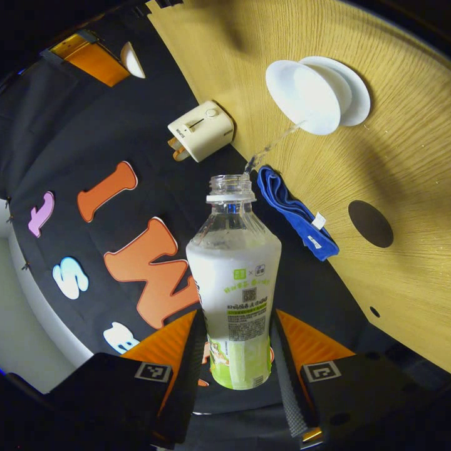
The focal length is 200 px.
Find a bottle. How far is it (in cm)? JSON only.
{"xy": [233, 249], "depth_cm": 10.0}
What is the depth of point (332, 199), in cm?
34.2
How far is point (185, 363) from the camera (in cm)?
7.2
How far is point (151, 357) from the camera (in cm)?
7.3
